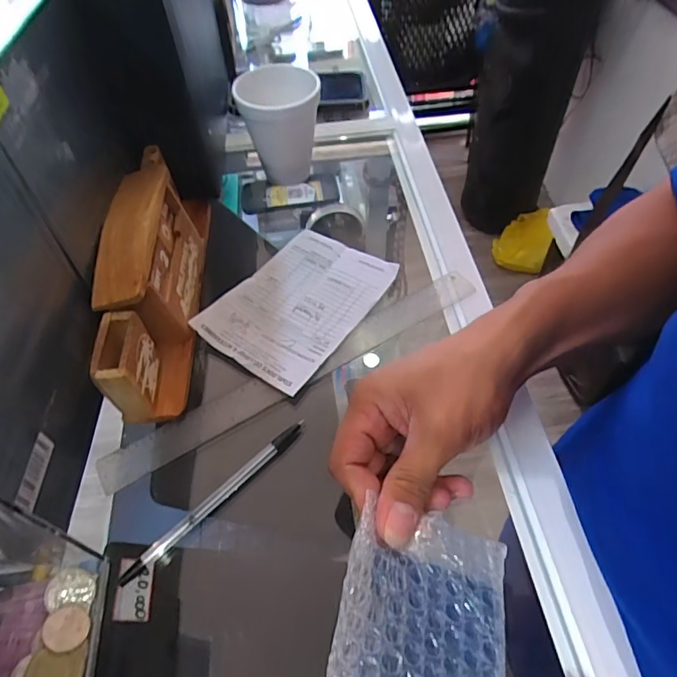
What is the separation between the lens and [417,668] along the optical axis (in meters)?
0.216

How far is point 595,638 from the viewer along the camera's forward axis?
26.1 cm

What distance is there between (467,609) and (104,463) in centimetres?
24.2

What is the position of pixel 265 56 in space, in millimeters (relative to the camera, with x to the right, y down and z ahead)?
(-154, -591, 1034)

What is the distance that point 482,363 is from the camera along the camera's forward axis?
27.1 cm

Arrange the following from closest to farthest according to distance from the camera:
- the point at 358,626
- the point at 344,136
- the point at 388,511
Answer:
the point at 358,626, the point at 388,511, the point at 344,136

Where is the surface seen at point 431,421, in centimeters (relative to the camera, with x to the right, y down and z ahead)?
(4.8, 4.3, 25.6)

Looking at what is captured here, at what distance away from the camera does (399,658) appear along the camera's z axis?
216 mm

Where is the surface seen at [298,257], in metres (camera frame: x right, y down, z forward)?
(-0.035, -0.072, 0.436)

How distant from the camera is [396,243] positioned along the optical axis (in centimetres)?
69.6

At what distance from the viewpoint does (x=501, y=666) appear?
0.758 feet

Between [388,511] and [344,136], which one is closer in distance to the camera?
[388,511]

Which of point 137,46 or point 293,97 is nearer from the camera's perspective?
point 137,46

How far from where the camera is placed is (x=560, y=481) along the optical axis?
0.310m

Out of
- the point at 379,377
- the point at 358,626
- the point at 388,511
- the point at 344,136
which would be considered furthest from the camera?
the point at 344,136

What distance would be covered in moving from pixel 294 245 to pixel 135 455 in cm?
21.8

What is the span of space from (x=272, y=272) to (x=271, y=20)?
85.1 cm

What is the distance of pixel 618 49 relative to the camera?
4.923ft

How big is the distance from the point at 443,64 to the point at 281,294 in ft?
6.264

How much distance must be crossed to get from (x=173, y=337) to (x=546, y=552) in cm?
28.8

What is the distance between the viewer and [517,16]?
1311 millimetres

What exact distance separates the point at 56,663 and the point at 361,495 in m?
0.175

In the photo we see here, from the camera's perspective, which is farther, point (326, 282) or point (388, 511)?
point (326, 282)
